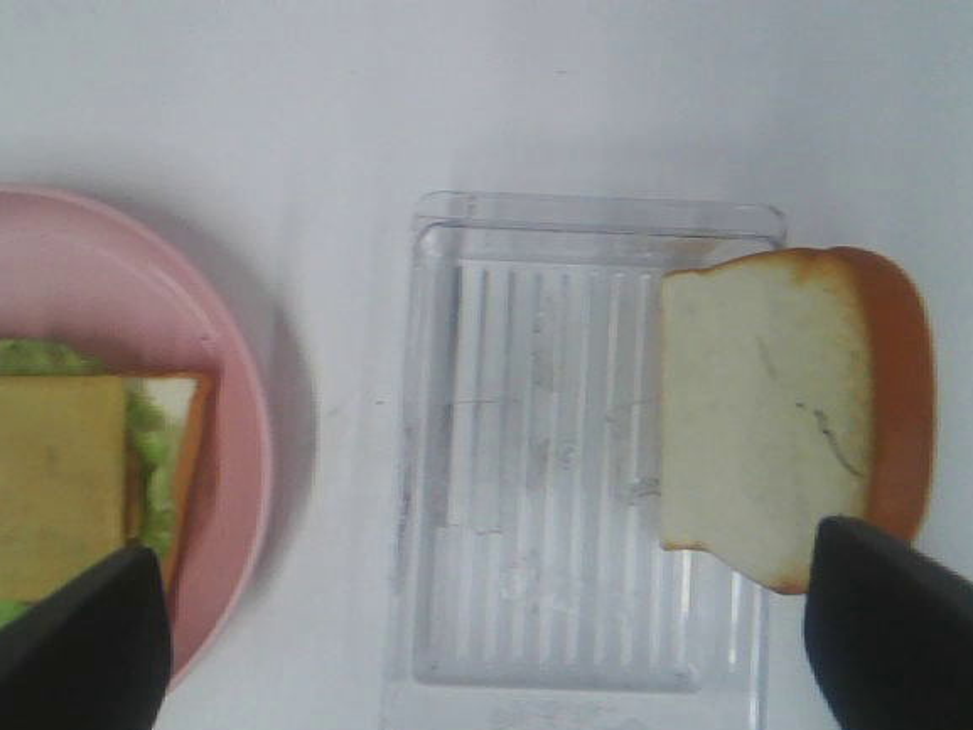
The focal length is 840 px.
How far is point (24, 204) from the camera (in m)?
0.317
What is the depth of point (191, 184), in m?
0.344
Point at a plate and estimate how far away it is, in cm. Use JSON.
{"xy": [31, 262], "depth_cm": 33.4}
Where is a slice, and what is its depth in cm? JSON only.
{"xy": [800, 354], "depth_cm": 24.4}
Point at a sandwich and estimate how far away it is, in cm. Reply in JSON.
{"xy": [64, 459], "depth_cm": 31.0}
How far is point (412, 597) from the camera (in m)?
0.341
